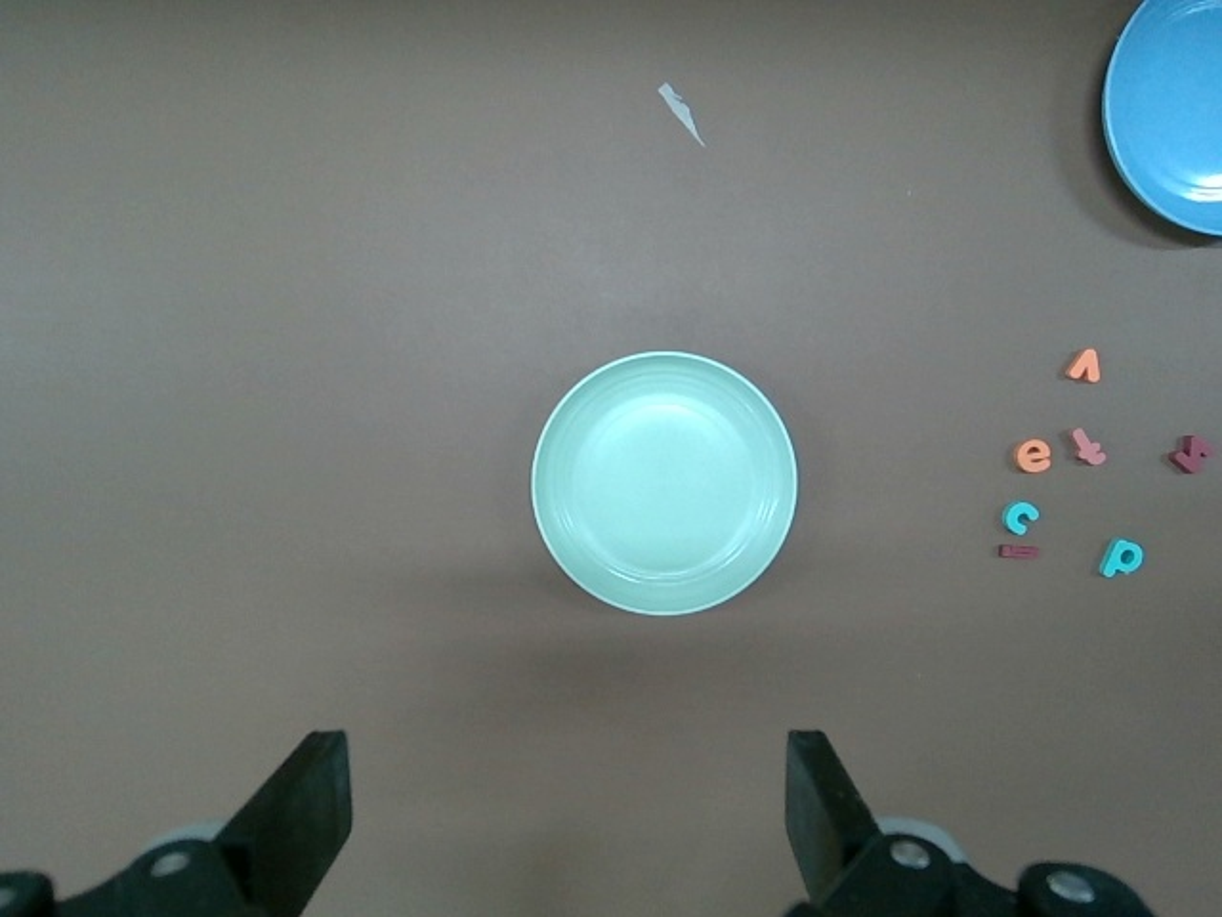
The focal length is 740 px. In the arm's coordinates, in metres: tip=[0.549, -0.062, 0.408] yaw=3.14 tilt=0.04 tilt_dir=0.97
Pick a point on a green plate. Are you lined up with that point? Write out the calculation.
Green plate: pixel (663, 482)
Going straight down, the gripper lands at: (615, 484)
Offset right in the picture ≈ 0.037 m
Offset up in the picture ≈ 0.001 m
Picture right, in the arm's axes = (cos(yaw), sin(yaw)) = (cos(3.14), sin(3.14)) = (-1.000, 0.002)
Picture up, in the arm's axes = (-sin(yaw), cos(yaw)) = (-0.002, -1.000)
Move = offset right × picture right + offset up × picture up = 0.037 × (-1.000, 0.002) + 0.001 × (-0.002, -1.000) = (-0.037, -0.001) m
New position = tip + move = (0.549, -0.062) + (-0.037, -0.001) = (0.512, -0.063) m
Distance to move = √((-0.037)² + (-0.001)²) = 0.037 m
Lined up (within 0.02 m)? 0.037 ≥ 0.02, so no
